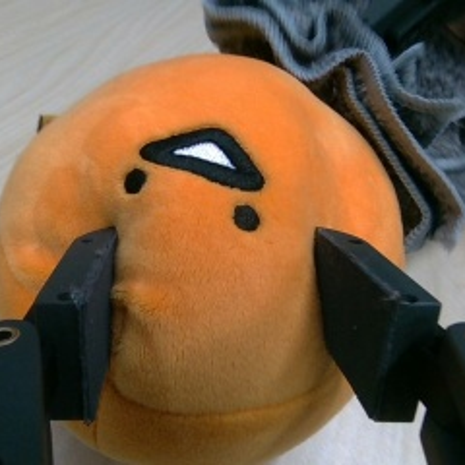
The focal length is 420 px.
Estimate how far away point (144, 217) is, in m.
0.09
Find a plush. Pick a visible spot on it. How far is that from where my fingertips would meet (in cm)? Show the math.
Where the fingertips would meet: at (214, 260), depth: about 11.4 cm
Plush: at (204, 194), depth: about 8.9 cm
Forward = object depth - fingertip depth = 8.9 - 11.4 = -2.5 cm
Right of the fingertips: about -0.4 cm
Down from the fingertips: about -1.5 cm
Total distance = sqrt(forward^2 + right^2 + down^2) = sqrt((-2.5)^2 + (-0.4)^2 + (-1.5)^2) = 2.9 cm
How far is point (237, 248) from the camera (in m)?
0.09
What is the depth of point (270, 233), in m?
0.09
